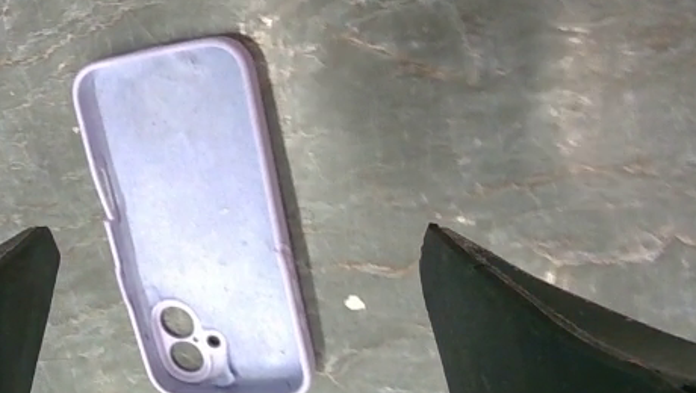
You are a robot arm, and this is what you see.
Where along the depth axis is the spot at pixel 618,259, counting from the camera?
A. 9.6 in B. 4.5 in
A.
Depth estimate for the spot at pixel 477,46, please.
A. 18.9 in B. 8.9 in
B.
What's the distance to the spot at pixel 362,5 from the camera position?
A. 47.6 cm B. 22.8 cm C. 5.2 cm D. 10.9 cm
B.
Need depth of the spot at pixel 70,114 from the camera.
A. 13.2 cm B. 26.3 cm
B.
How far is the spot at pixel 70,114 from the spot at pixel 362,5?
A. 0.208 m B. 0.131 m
B.
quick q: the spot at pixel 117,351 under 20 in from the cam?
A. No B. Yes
B.
